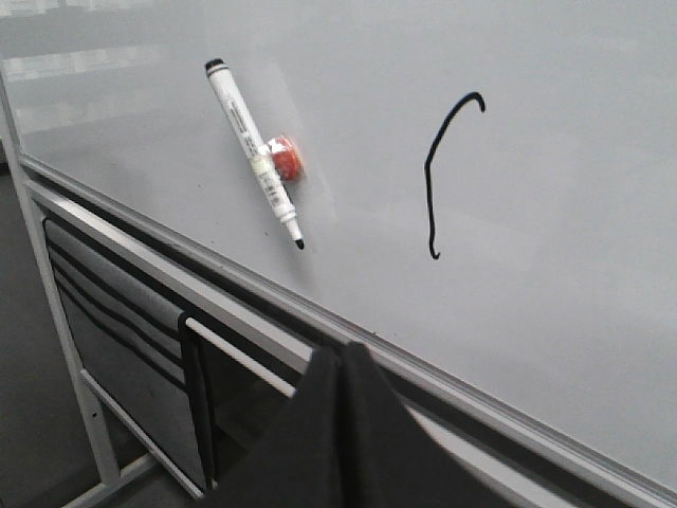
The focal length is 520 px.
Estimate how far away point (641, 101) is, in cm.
20.4
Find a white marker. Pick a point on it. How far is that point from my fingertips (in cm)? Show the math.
Where the fingertips would meet: at (345, 383), depth ≈ 11.7 cm
White marker: at (219, 76), depth ≈ 33.8 cm
Forward = object depth − fingertip depth = 33.8 − 11.7 = 22.1 cm
Right of the fingertips ≈ -8.1 cm
Down from the fingertips ≈ -14.0 cm
Straight-line distance = √(forward² + right² + down²) = √(22.1² + (-8.1)² + (-14.0)²) = 27.4 cm
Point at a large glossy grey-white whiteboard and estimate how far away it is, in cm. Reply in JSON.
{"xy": [546, 302], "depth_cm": 25.9}
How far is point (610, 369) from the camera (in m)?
0.248
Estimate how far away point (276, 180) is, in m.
0.341
